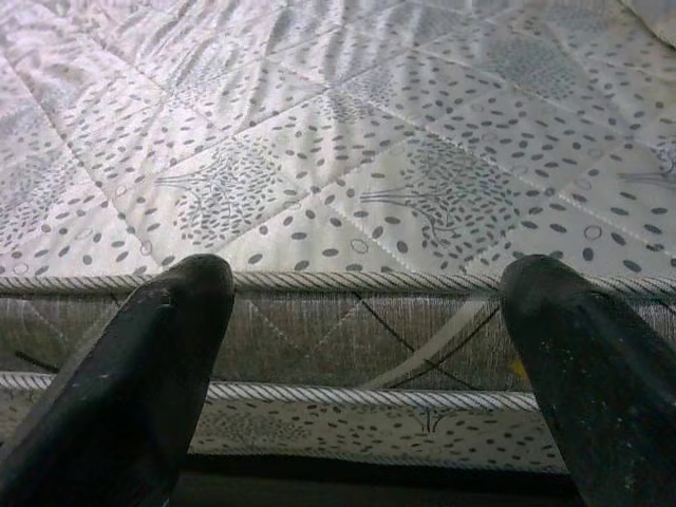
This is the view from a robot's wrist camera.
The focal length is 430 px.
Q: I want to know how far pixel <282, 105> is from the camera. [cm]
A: Approx. 34.9 cm
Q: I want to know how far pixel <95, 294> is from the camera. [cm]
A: Approx. 24.3 cm
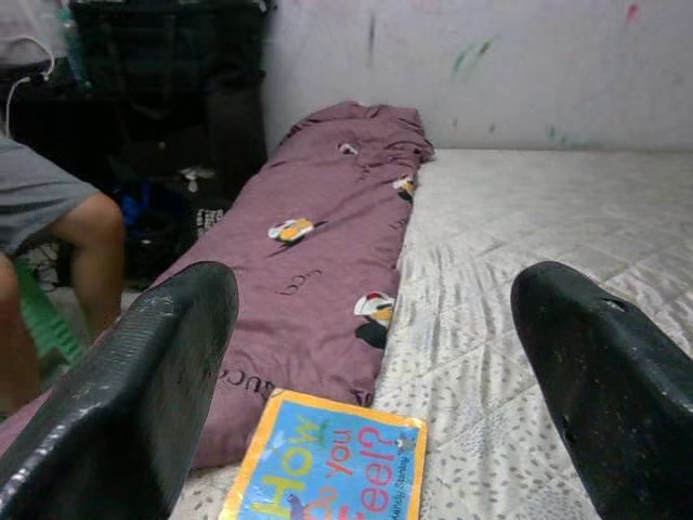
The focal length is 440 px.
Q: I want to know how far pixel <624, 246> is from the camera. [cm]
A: Approx. 83.7 cm
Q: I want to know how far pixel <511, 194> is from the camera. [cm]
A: Approx. 108.9 cm
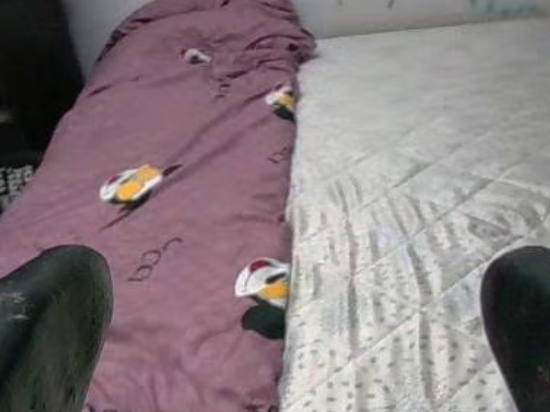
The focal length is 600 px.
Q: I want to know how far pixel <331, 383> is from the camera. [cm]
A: Approx. 54.1 cm
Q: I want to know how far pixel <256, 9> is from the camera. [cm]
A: Approx. 133.2 cm
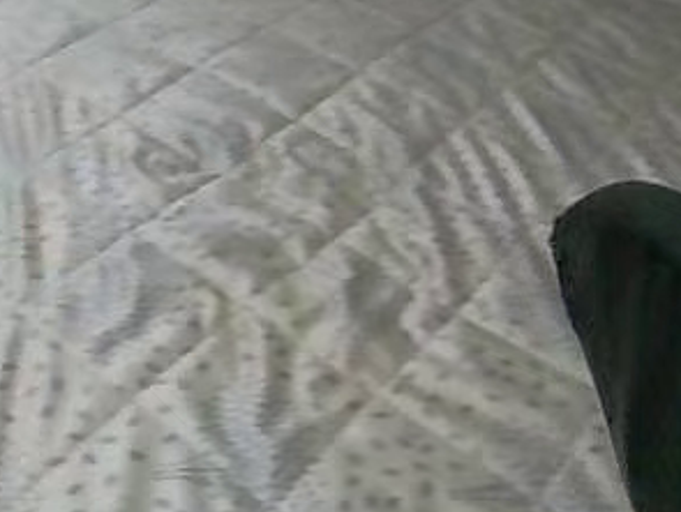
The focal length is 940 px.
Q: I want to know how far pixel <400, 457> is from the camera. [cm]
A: Approx. 51.0 cm
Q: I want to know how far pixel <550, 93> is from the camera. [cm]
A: Approx. 80.0 cm
